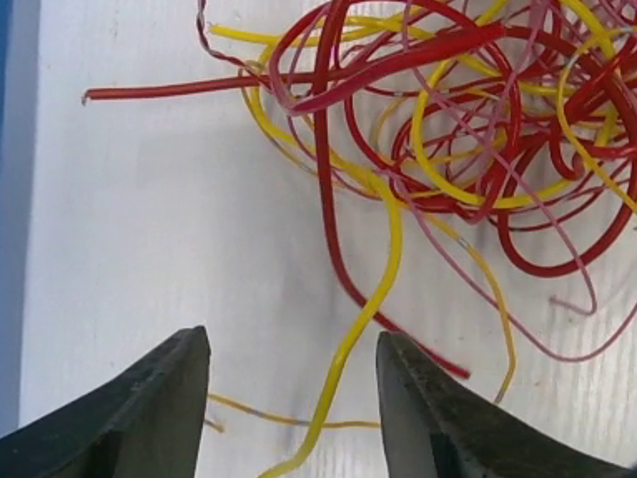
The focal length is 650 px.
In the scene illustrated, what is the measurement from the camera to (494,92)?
20.2 centimetres

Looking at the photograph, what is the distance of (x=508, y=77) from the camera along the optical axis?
0.650 ft

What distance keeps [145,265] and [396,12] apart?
0.121m

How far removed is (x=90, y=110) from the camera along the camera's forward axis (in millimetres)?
232

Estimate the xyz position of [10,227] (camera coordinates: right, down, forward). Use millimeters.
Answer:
(-112, -4, 235)

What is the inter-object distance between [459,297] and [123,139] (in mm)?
128

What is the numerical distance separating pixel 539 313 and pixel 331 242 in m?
0.072

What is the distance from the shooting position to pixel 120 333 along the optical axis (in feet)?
0.750

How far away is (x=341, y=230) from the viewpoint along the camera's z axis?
0.718ft

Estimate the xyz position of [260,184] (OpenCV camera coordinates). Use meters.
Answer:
(-0.020, -0.018, 0.223)

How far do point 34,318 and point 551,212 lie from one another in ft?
0.601

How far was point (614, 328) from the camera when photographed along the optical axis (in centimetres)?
20.7

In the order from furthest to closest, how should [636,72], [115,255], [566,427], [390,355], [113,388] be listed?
[115,255]
[566,427]
[636,72]
[390,355]
[113,388]

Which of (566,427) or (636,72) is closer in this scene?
(636,72)

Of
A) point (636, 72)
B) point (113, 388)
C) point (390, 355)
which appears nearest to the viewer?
point (113, 388)

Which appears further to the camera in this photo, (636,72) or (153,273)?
(153,273)

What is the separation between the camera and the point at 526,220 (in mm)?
211

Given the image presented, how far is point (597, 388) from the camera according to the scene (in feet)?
0.681

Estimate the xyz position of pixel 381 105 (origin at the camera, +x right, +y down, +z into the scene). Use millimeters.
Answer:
(21, -44, 218)

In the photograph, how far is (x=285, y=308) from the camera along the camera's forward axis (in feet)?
0.725

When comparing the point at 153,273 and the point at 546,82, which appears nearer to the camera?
the point at 546,82
